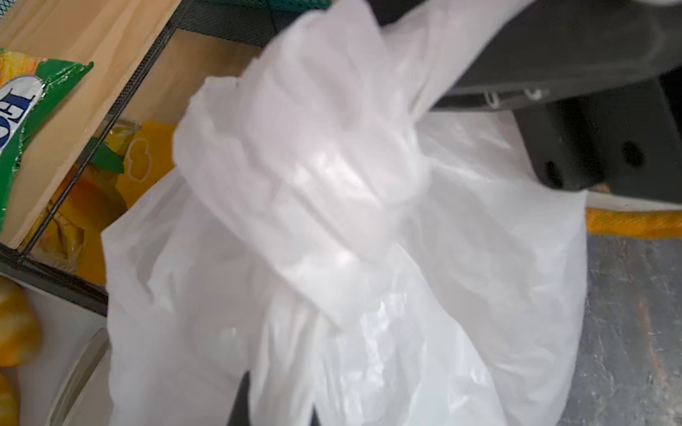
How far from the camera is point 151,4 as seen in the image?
0.914ft

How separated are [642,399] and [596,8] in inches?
12.87

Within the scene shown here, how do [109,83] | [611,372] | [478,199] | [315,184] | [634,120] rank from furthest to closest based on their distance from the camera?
[611,372] > [109,83] > [478,199] > [634,120] > [315,184]

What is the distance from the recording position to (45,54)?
27.0 centimetres

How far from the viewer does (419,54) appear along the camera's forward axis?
0.219 feet

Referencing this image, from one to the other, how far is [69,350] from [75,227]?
110 millimetres

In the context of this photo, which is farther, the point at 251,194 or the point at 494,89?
the point at 494,89

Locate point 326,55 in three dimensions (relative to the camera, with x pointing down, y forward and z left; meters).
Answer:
(-0.021, 0.058, 0.002)

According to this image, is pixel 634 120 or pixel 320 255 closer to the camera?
pixel 320 255

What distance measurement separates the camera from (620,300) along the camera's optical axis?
35.0 centimetres

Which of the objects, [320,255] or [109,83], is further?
[109,83]

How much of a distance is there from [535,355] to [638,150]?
0.075 meters

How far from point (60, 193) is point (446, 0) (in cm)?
26.4

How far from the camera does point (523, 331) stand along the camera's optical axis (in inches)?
6.06

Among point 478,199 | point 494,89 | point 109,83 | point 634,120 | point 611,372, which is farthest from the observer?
point 611,372

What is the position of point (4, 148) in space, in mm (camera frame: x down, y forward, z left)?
(-33, 208, 188)

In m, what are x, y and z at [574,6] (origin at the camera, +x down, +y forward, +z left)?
(-0.032, 0.073, -0.037)

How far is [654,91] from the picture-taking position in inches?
3.75

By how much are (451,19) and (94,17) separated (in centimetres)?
31.1

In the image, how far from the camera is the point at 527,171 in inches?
5.38

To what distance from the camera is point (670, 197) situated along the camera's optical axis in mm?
105

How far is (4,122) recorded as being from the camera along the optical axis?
0.213 m
